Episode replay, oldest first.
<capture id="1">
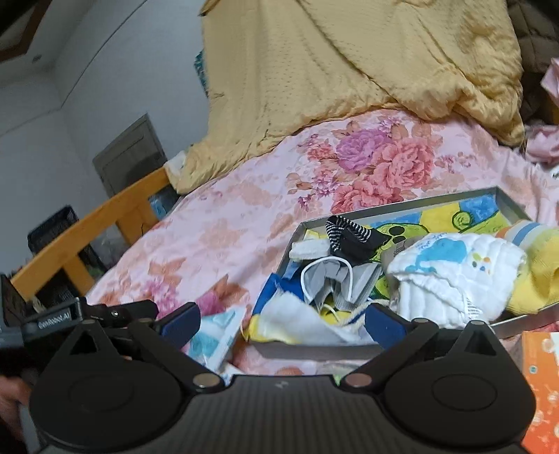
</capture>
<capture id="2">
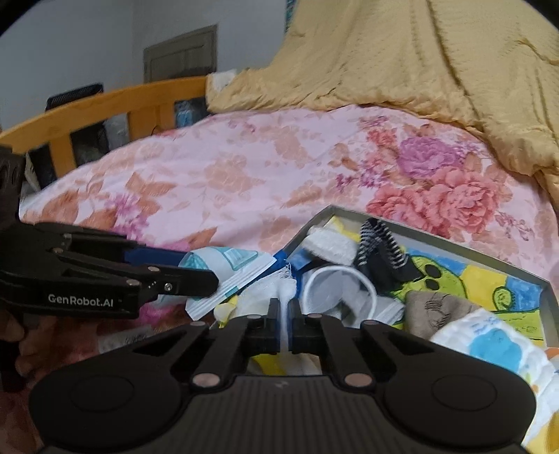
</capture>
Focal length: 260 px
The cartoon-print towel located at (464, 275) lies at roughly twenty-seven centimetres from the camera.
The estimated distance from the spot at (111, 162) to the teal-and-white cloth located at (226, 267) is twenty-four centimetres.
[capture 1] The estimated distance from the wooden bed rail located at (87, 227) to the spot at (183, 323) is fifty-five centimetres.
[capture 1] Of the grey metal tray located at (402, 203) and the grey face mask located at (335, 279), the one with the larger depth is the grey metal tray.
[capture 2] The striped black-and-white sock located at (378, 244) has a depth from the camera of twenty-six centimetres.
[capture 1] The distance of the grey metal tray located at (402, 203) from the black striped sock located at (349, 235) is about eleven centimetres.
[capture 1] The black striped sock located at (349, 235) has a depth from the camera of thirty-six centimetres.
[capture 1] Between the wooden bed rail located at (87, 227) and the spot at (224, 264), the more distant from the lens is the wooden bed rail located at (87, 227).
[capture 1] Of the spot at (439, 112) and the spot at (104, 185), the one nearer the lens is the spot at (439, 112).
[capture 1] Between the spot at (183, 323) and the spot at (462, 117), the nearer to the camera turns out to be the spot at (183, 323).
